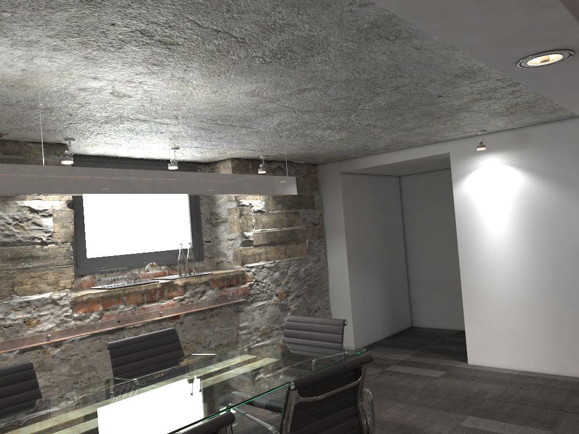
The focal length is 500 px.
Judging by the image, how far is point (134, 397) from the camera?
2.27 metres

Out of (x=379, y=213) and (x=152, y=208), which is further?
(x=379, y=213)

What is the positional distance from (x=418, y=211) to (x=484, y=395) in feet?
9.90

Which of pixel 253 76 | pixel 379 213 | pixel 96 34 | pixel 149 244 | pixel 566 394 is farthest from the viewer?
pixel 379 213

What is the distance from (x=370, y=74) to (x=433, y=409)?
8.37 ft

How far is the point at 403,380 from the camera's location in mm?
4459

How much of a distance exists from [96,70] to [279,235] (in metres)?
3.28

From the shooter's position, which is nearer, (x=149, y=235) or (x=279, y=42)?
(x=279, y=42)

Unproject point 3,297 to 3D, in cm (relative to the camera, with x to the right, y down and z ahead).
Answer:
(-184, 52, 322)

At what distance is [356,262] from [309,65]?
148 inches

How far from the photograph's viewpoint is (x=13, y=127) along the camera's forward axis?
3.01 meters

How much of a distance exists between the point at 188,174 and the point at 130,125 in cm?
91

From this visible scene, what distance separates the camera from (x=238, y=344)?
10.5ft

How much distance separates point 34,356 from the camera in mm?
3320

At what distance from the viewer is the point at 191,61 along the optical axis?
211cm

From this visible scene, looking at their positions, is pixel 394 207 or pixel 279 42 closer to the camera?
pixel 279 42

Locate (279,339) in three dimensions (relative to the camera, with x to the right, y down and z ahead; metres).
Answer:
(-0.07, 0.79, 3.23)

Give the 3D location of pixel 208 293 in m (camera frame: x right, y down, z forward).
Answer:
(-0.72, 0.68, 4.46)

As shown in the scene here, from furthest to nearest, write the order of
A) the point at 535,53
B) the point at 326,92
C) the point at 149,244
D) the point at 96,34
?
the point at 149,244, the point at 326,92, the point at 535,53, the point at 96,34

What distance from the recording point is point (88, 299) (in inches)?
143

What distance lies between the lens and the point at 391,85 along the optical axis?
107 inches

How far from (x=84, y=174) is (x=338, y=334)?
1.75 meters

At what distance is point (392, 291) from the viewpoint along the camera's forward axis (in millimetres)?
6350
